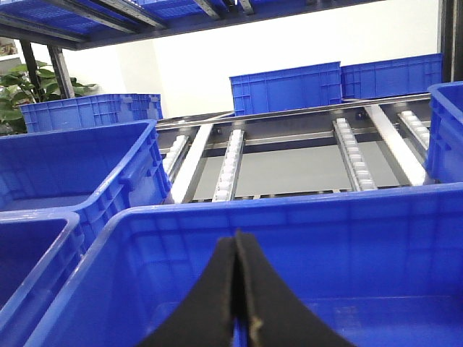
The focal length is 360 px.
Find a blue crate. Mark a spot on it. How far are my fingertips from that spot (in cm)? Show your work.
Where the fingertips would meet: pixel (238, 263), depth ≈ 11.7 cm
Blue crate: pixel (312, 86), depth ≈ 141.3 cm
Forward = object depth − fingertip depth = 141.3 − 11.7 = 129.6 cm
Right of the fingertips ≈ 32.8 cm
Down from the fingertips ≈ -34.5 cm
Distance = √(forward² + right² + down²) = √(129.6² + 32.8² + (-34.5)²) = 138.1 cm
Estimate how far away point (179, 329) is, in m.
0.067
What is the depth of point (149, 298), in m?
0.490
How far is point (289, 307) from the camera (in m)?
0.074
